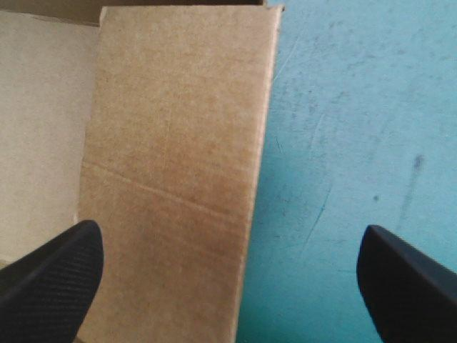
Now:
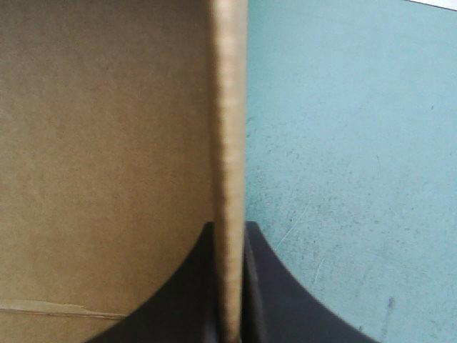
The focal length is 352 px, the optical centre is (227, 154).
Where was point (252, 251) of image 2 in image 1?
on the gripper
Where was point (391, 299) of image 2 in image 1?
[419, 156]
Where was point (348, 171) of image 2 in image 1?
out of view
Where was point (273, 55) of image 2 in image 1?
out of view
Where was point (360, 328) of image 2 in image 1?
[376, 198]
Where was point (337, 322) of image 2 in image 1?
on the gripper
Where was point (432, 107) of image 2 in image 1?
out of view
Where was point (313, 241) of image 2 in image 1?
[308, 91]
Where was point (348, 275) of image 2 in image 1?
[360, 132]
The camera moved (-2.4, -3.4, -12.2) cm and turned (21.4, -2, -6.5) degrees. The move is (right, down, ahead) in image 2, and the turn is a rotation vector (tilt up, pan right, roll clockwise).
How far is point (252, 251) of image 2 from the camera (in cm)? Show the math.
Same point in image 1: it moves with the camera, so can't triangulate
Depth ≈ 9.9 cm
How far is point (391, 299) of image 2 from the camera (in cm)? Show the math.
Same point in image 1: (419, 156)
Lens distortion: small
With the camera's turn undone = (419, 156) rotated by (-21.4, 2, 6.5) degrees = (444, 322)
Shift in x = 444 - 391 = 53 px
Pixels from centre = 444 - 227 = 217 px
Depth = (focal length · move right - pixels from centre · move ahead) / shift = (352 · (-2.4) - 217 · (-12.2)) / 53 = (-844.8 - (-2647.4)) / 53 = 1802.6 / 53 = 34.0 cm
